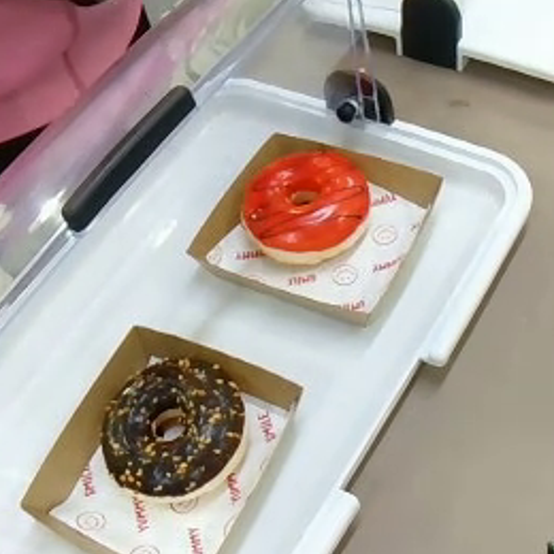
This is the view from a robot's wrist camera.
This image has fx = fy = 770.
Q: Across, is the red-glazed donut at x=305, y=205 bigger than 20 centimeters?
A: no
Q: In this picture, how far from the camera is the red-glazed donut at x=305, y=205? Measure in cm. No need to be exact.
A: 54 centimeters
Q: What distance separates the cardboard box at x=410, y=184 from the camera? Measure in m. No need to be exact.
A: 0.55 meters
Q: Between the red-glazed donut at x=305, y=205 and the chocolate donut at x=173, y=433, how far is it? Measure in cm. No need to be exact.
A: 19 centimeters
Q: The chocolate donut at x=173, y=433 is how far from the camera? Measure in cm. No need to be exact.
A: 46 centimeters
